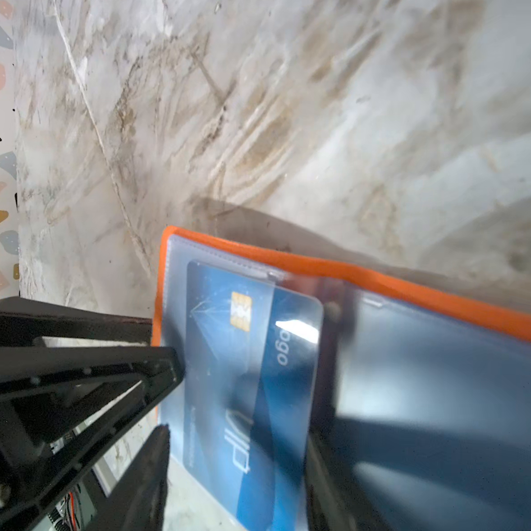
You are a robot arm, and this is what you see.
**Would the orange cover seen at (450,305) get closer to the centre if the camera's view shifted left?**
no

**Want the orange cover seen at (450,305) farther from the image centre? Push it from which side, right or left?**
left

